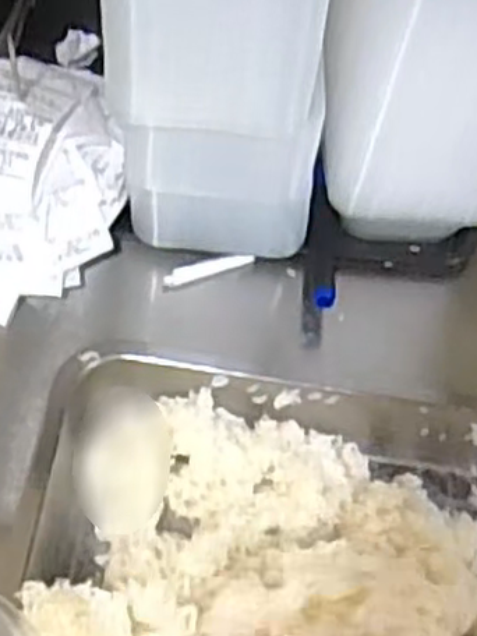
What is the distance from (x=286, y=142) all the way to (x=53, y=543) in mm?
263

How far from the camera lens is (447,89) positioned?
597 millimetres

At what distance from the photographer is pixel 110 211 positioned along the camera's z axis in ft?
2.072

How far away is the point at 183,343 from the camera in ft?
2.218

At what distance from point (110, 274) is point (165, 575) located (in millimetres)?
220

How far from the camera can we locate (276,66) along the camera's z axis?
52.1 centimetres

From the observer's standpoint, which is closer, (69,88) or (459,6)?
(459,6)

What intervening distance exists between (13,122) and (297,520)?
0.984ft

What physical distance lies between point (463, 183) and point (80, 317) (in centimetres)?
26.3

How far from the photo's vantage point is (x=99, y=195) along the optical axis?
0.626 metres

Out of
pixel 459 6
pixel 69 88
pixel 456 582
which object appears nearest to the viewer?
pixel 456 582

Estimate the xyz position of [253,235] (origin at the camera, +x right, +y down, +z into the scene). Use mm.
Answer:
(9, -55, 641)

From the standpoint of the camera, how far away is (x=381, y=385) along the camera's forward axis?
0.875 metres

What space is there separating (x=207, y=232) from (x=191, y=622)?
259 mm

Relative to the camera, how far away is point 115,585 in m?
0.501

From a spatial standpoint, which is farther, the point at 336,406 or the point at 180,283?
the point at 180,283

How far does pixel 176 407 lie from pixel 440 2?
0.942ft

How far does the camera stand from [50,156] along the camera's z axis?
609 millimetres

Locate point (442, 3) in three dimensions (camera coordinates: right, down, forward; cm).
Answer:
(12.1, -18.7, 58.2)

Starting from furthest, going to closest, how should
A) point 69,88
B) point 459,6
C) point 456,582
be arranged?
point 69,88 > point 459,6 > point 456,582

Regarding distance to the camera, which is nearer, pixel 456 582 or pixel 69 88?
pixel 456 582

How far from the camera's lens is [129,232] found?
0.649 metres

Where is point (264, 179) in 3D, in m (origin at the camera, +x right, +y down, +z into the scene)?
(0.016, -0.085, 0.597)
